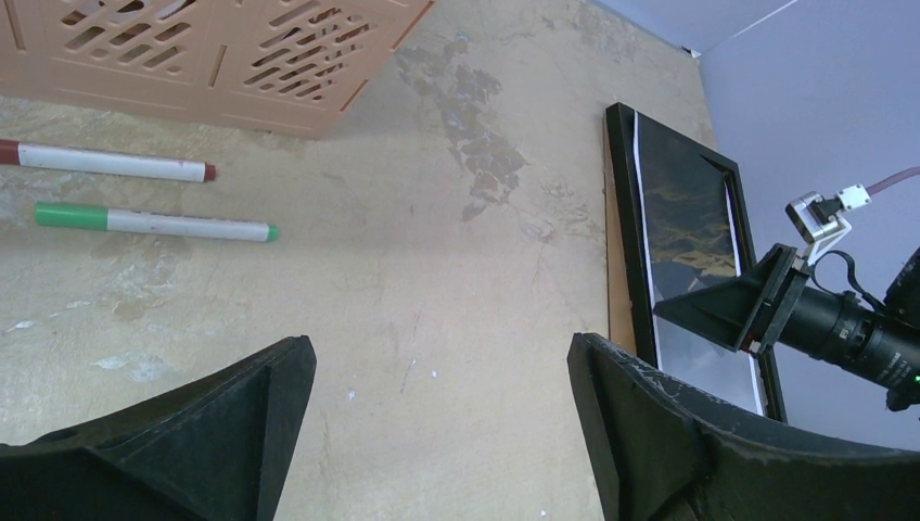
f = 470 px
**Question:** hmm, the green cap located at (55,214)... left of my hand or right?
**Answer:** left

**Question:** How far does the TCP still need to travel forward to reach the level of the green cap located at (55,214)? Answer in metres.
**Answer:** 0.104 metres

